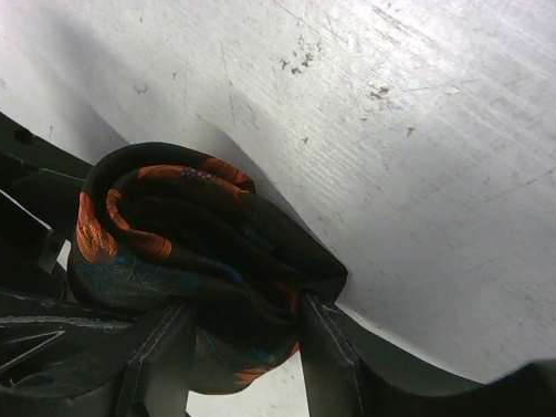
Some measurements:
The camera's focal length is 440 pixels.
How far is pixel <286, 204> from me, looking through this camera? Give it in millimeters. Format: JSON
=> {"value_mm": 151}
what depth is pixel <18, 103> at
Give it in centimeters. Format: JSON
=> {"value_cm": 25.7}
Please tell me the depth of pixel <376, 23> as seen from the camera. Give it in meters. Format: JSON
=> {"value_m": 0.107}
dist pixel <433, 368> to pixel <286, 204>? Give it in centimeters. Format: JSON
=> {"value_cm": 8.0}
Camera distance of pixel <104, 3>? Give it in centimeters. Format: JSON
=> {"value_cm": 16.7}
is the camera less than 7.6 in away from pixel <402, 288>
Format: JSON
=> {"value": true}
